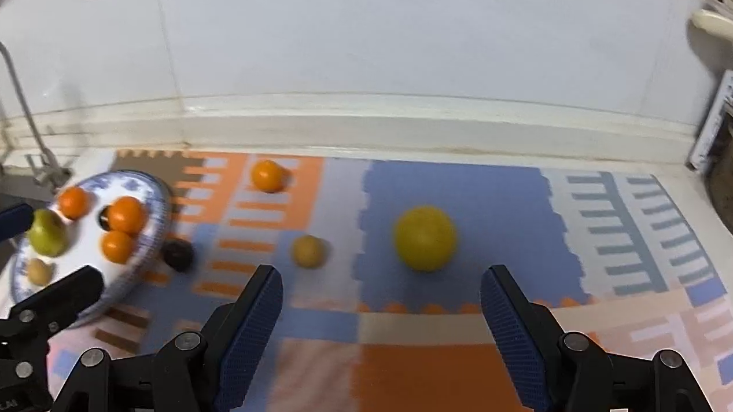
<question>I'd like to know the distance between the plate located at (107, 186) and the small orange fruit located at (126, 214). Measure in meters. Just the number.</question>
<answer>0.111</answer>
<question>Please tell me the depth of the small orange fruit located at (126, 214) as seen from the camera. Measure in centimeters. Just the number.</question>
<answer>26.5</answer>
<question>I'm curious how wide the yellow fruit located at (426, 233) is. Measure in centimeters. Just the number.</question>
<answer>4.6</answer>
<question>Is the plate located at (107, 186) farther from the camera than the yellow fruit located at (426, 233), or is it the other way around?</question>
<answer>plate</answer>
